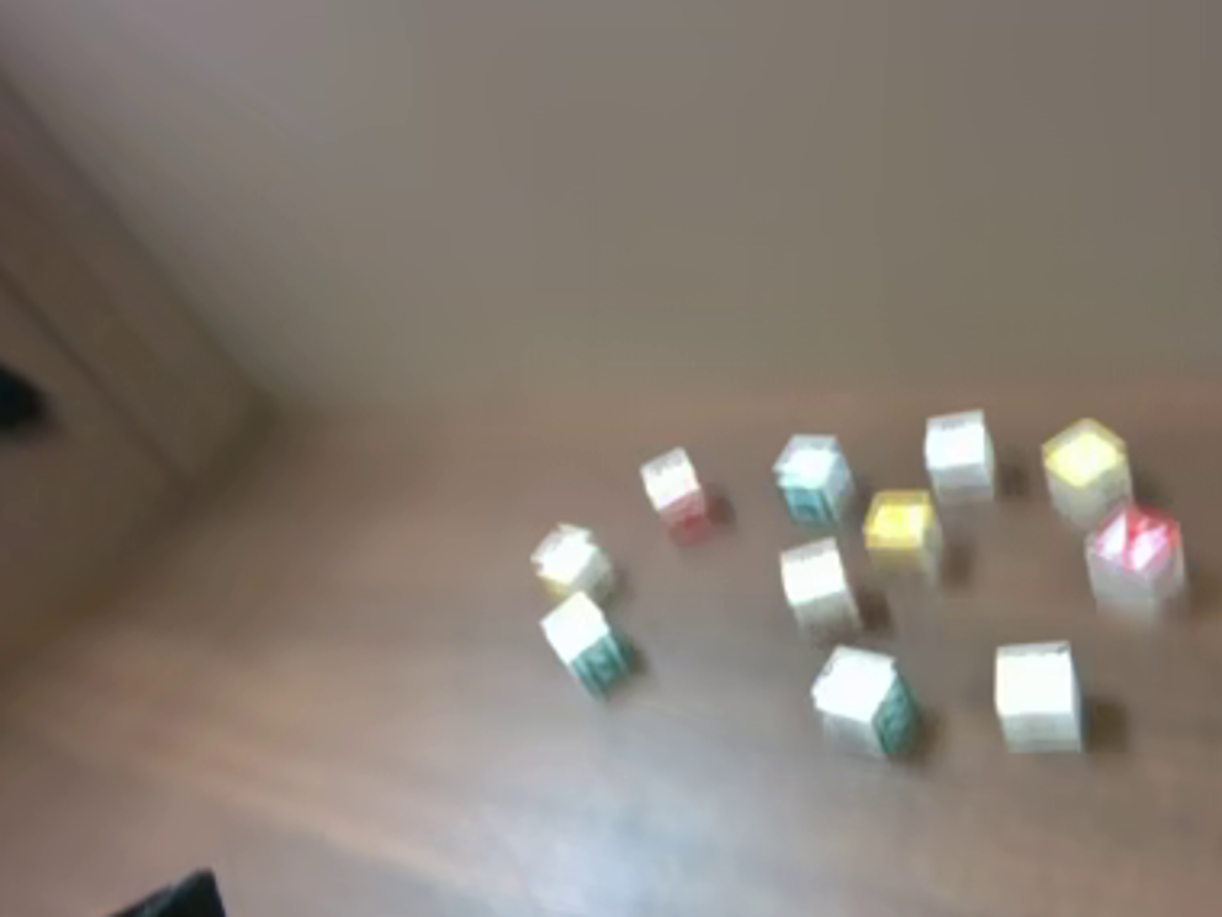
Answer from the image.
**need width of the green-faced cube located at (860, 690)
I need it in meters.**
0.045

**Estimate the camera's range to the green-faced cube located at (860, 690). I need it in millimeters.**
458

